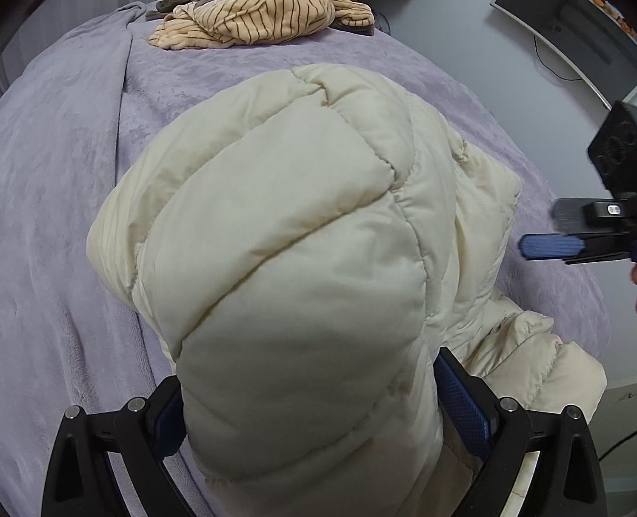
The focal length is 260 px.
<question>What's the camera depth reading for point 309,414? No need to be exact. Write numbers in words.</question>
<answer>six centimetres</answer>
<question>Find the cream quilted puffer jacket and give the pixel. Don't guess: give "missing" if it isn't shown.</question>
<answer>296,222</answer>
<question>How far into the scene is point 236,274, counting from the camera? No need to be exact. Write numbers in words.</question>
<answer>five centimetres</answer>
